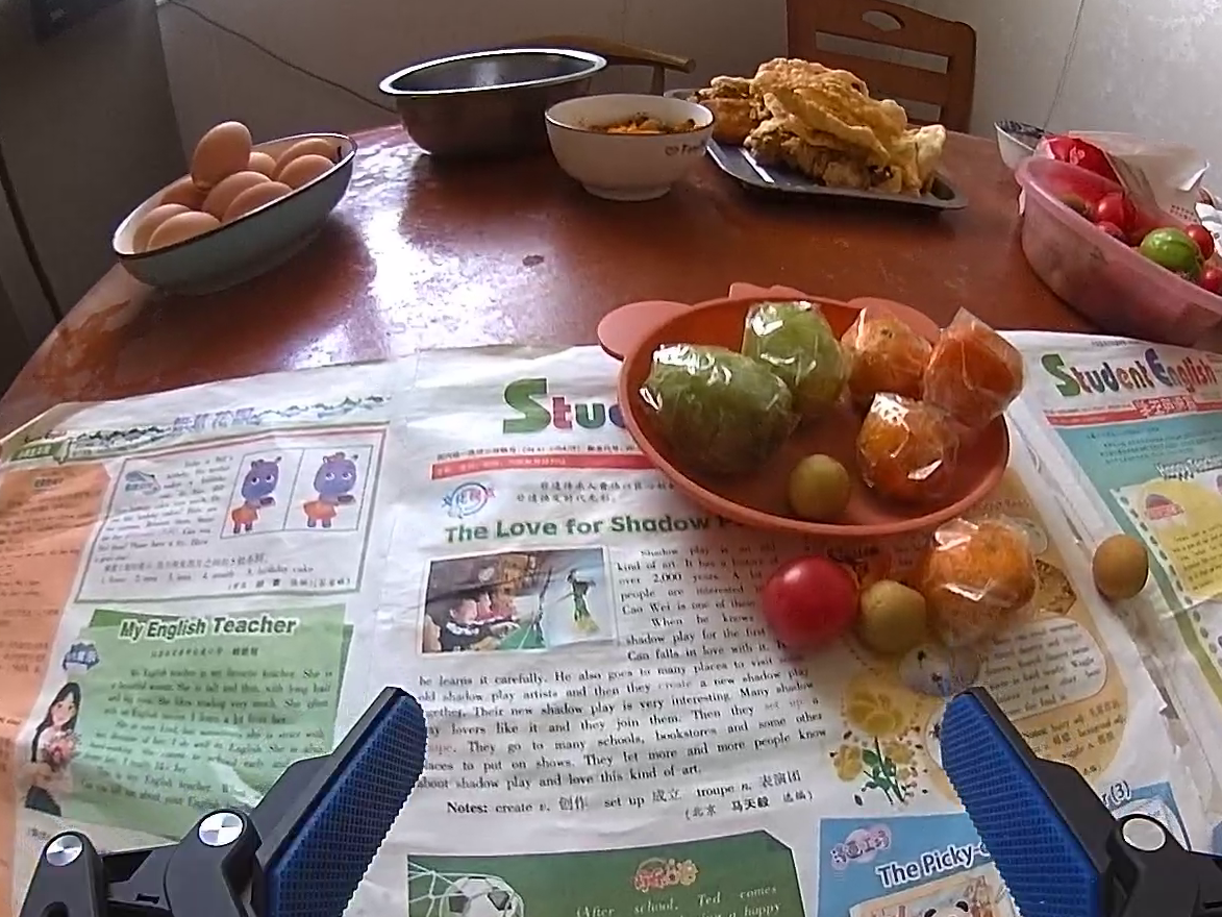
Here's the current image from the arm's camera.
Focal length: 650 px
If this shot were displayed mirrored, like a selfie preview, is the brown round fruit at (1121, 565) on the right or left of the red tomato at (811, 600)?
left
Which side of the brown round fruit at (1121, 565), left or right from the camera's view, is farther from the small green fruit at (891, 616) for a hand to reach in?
right
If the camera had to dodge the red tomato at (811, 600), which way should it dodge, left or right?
left
